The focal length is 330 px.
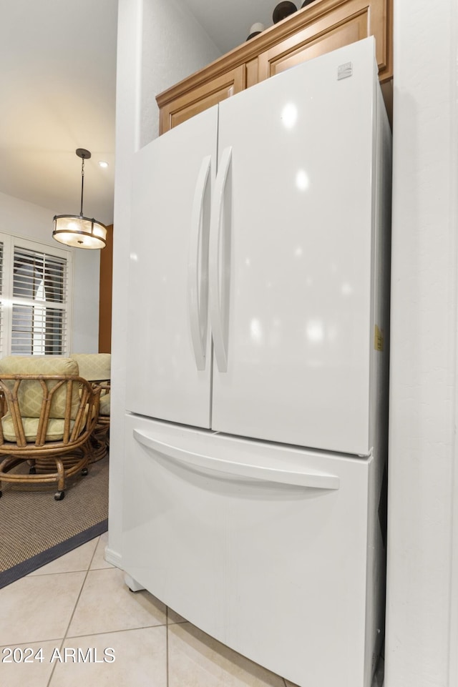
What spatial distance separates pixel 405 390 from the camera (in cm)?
85

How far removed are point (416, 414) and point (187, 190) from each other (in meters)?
0.96

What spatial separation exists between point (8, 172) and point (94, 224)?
1515 millimetres

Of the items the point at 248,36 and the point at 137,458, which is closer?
the point at 137,458

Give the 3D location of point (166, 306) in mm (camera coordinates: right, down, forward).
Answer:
(-215, -128, 1130)

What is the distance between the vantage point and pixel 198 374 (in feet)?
3.41

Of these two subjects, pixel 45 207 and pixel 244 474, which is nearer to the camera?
pixel 244 474

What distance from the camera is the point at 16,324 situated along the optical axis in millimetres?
4453

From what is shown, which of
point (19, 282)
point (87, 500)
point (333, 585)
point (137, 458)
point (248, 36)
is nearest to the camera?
point (333, 585)

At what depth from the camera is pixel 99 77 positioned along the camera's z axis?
245 centimetres

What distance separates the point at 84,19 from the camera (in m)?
1.98

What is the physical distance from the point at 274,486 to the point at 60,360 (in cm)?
195

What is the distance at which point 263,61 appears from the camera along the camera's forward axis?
3.97 feet

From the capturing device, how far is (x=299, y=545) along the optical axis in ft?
2.74

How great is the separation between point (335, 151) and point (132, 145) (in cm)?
107

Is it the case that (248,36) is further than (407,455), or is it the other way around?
(248,36)

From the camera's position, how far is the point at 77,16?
196cm

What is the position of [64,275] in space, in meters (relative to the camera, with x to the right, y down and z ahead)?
(-2.52, -1.04, 5.03)

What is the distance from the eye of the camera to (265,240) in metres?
0.91

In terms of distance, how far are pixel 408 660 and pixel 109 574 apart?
1.21 m

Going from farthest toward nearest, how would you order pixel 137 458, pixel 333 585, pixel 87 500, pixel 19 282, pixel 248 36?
1. pixel 19 282
2. pixel 87 500
3. pixel 248 36
4. pixel 137 458
5. pixel 333 585

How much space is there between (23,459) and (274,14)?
318 cm

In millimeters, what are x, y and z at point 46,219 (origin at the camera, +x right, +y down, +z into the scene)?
(-2657, -1817, 4801)
